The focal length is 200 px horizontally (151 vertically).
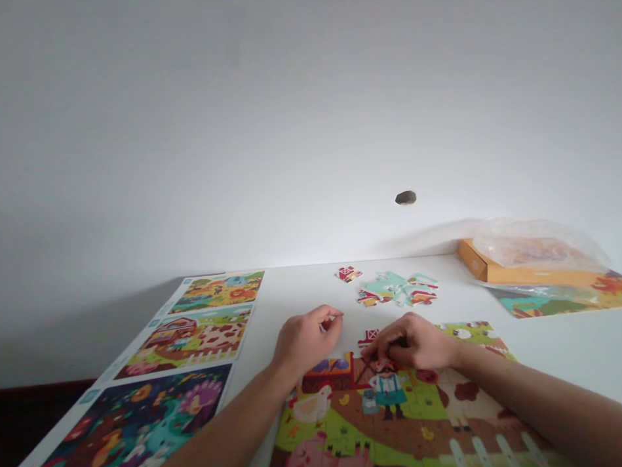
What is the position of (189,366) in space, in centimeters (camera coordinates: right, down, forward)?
(-16.4, 24.8, 34.7)

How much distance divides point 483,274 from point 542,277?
119mm

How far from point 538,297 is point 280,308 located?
481mm

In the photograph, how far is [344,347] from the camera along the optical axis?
31.0cm

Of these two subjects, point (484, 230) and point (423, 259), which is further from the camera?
point (423, 259)

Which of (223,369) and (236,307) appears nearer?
(223,369)

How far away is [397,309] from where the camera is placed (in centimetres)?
34.9

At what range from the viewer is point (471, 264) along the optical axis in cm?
38.3

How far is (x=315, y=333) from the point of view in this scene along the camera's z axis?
292 millimetres

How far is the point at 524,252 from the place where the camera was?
0.901 feet

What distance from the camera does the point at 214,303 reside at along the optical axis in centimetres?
46.0

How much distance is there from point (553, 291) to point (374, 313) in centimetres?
35.0

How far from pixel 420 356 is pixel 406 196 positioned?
0.348m

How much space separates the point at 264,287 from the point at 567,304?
0.584 meters

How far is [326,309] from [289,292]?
0.146 meters

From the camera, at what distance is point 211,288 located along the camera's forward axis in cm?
50.8

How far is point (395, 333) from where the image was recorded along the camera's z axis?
26.0cm

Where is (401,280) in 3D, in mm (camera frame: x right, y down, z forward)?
(193, 134, 408)

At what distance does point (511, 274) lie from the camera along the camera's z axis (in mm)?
324

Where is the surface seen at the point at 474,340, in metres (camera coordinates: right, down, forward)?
(0.246, 0.218, 0.264)

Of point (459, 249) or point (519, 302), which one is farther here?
point (459, 249)
